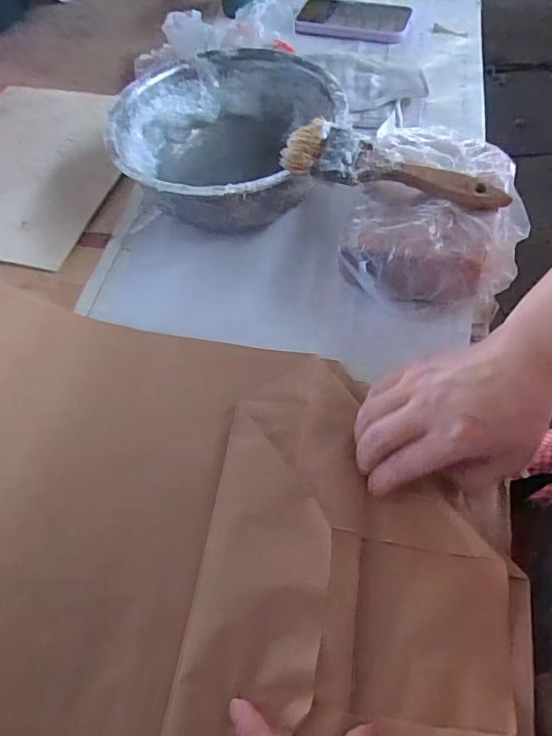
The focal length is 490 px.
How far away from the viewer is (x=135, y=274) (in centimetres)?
45.8

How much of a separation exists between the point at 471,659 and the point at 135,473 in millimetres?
239

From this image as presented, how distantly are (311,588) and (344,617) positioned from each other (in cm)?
2.4

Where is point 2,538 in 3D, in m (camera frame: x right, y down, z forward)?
(-0.176, 0.109, 0.312)

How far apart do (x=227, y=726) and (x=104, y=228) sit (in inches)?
16.96

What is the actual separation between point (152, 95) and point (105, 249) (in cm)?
17.1

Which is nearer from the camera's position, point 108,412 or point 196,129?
point 108,412

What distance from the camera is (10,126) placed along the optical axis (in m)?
0.600

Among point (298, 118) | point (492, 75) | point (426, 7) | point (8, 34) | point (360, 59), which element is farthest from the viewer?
point (492, 75)

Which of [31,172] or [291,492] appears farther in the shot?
[31,172]

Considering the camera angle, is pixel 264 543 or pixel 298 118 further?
pixel 298 118

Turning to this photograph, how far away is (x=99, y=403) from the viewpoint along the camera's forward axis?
0.374 metres

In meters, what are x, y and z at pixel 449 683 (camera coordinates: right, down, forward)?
(0.095, 0.173, 0.267)

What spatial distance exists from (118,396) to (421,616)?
0.259 meters

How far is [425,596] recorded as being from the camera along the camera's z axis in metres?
0.294

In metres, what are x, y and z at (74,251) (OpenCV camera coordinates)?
(-0.199, -0.115, 0.480)

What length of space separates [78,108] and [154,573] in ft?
1.896

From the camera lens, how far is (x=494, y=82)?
173.6 cm

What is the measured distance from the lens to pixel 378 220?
0.392m

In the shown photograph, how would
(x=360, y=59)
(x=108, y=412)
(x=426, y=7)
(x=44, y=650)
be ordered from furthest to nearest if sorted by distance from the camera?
(x=426, y=7) > (x=360, y=59) > (x=108, y=412) > (x=44, y=650)

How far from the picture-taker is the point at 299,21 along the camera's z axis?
668 millimetres

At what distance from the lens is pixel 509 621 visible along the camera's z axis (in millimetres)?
277

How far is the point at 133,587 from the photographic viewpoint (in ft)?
0.999
